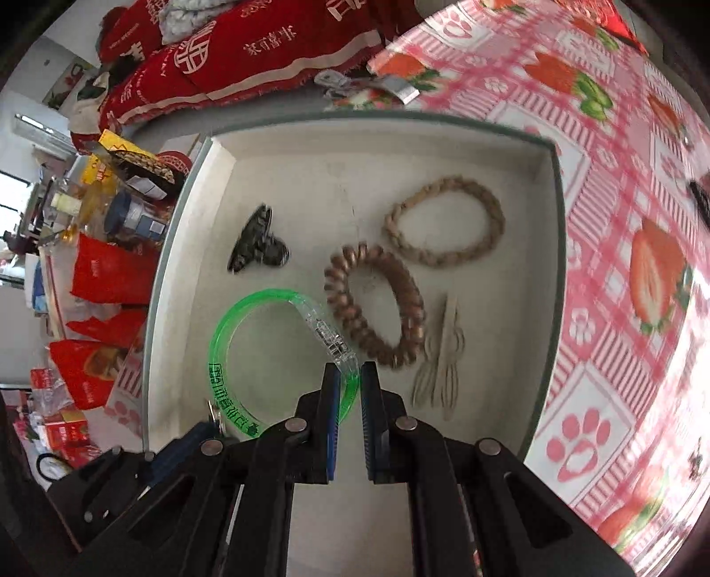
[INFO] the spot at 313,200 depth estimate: 15 cm
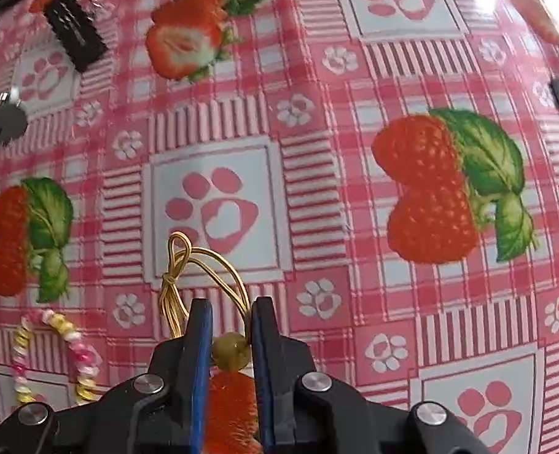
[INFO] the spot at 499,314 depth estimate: 16 cm
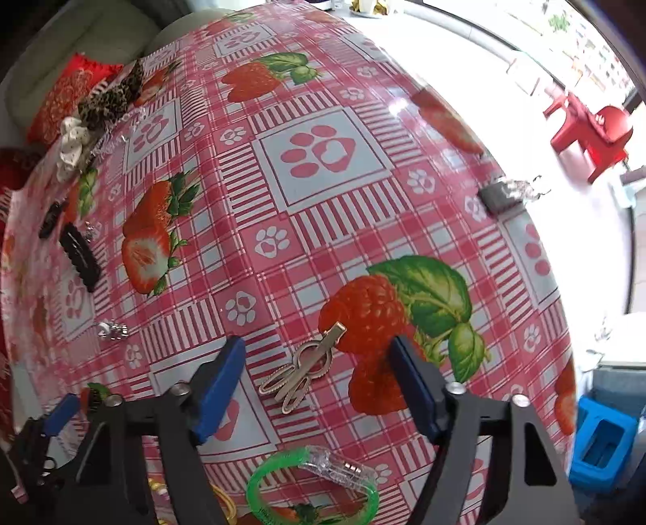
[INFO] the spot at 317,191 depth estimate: 14 cm
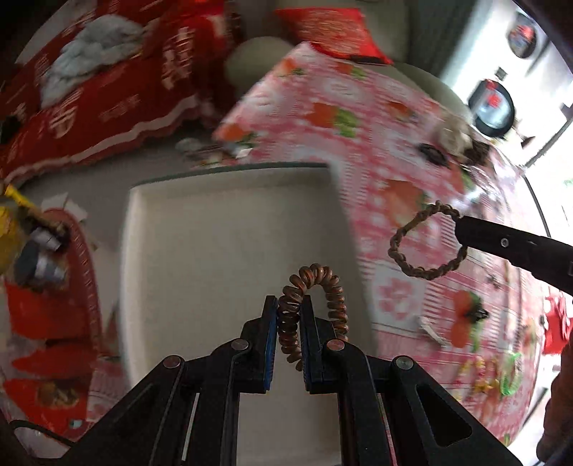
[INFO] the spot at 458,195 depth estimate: 28 cm
